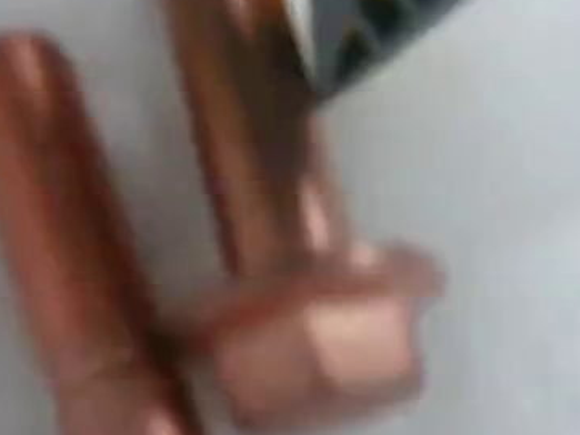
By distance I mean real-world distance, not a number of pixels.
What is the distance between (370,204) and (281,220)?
0.028 m

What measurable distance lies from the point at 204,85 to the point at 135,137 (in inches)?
1.07

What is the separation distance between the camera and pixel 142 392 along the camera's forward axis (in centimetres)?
11.7

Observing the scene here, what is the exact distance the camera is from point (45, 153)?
0.119 m

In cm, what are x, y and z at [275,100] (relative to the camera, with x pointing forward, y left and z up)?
(10.9, 0.2, 1.7)

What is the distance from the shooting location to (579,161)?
0.124 metres

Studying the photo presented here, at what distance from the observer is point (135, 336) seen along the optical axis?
4.68 inches

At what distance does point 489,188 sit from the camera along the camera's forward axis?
0.415 feet

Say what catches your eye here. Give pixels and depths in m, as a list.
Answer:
- copper bolt (315, 344): 0.100 m

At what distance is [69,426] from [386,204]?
0.065m

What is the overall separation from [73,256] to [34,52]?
0.035 m

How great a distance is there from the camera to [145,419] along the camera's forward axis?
117 mm

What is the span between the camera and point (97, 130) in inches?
5.08

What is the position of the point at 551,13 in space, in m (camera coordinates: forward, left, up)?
(0.121, -0.042, 0.033)

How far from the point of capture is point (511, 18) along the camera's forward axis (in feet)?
0.399
